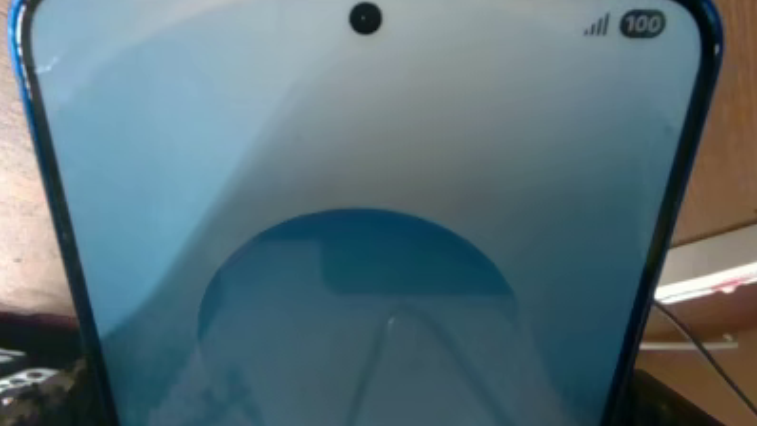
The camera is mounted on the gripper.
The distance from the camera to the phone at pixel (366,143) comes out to seven centimetres.
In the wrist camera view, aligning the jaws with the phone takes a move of zero centimetres to the left and four centimetres up.
